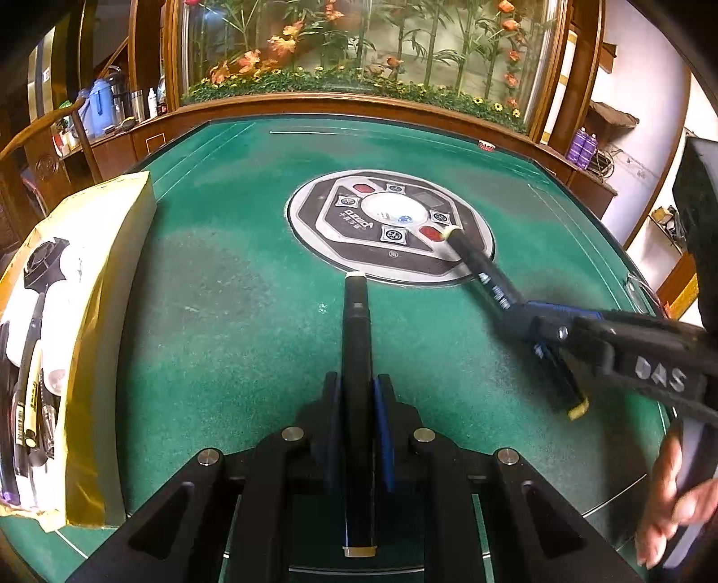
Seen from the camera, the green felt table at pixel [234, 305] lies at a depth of 15.6 centimetres.
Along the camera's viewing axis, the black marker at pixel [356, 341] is 13.6 centimetres out.
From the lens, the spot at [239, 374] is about 12.8 centimetres away.
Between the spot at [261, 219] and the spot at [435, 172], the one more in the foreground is the spot at [261, 219].
